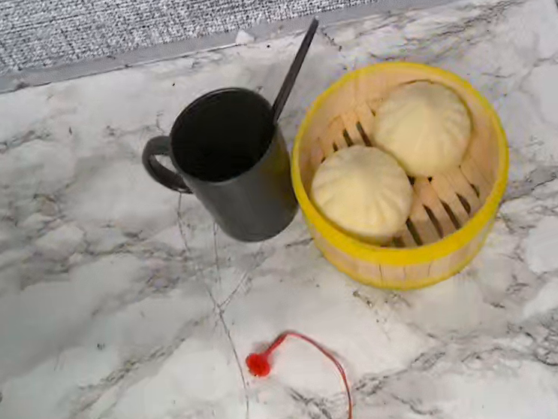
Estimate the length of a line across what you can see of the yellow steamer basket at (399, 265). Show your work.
Physical span ~ 16.3 cm
Edge pixels: (295, 139), (498, 209)
Span in pixels = sqrt((498 - 295)**2 + (209 - 139)**2) = 215 px
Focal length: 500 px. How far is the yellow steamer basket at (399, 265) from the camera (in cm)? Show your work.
Depth = focal length * physical span / span in pixels = 500 * 16.3 / 215 = 37.9 cm
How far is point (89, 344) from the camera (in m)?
0.42
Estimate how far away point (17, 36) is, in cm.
52.4
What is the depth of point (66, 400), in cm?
39.7
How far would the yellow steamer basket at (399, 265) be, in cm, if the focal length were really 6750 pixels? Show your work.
Depth = focal length * physical span / span in pixels = 6750 * 16.3 / 215 = 511.7 cm
